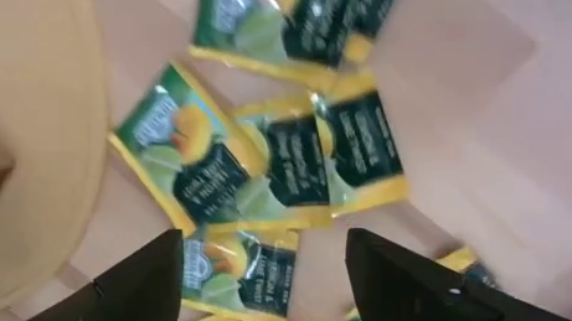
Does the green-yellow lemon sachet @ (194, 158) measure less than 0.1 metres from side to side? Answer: yep
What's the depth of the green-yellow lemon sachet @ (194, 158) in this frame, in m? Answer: 0.226 metres
